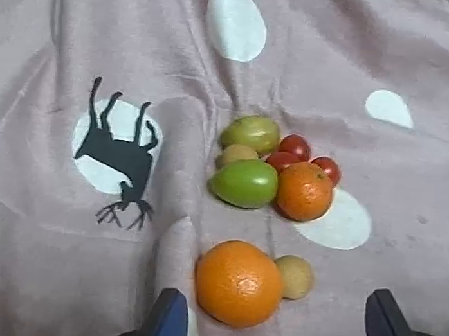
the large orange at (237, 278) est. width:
1.9 in
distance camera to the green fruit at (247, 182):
10.6 in
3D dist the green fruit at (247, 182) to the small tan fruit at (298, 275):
2.9 in
